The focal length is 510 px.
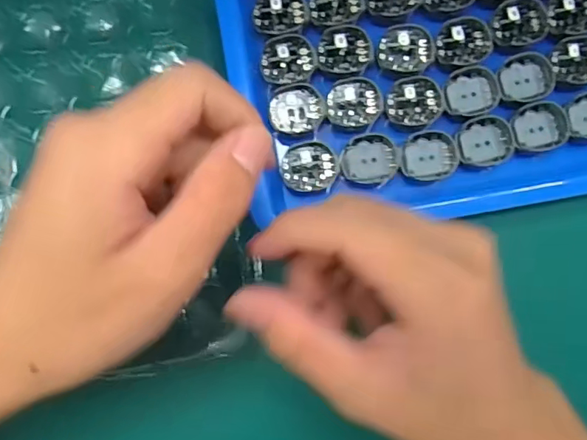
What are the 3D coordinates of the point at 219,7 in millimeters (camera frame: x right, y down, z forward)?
(-36, -105, 250)

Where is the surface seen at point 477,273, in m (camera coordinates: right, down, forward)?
(0.056, 0.016, 0.156)

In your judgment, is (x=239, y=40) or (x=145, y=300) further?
(x=239, y=40)

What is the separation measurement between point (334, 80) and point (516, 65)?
9.6 centimetres

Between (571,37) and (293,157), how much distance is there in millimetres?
158

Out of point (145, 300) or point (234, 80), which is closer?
point (145, 300)

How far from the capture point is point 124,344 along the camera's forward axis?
5.92 inches

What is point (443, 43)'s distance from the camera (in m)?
0.26

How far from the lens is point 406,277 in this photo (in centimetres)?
15.1

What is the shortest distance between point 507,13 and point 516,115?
2.14 inches

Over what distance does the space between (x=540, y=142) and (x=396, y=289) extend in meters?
0.16

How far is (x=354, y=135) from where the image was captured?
0.26 metres

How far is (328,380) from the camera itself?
16.4cm

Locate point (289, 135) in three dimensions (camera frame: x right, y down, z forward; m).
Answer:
(-0.002, -0.043, 0.259)

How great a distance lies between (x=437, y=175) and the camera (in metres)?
0.26

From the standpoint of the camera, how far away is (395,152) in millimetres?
258

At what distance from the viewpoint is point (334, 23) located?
0.863 feet

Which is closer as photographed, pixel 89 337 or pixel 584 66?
pixel 89 337

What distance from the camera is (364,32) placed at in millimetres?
261

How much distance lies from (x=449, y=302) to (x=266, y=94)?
154mm

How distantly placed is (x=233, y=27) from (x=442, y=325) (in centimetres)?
17.9
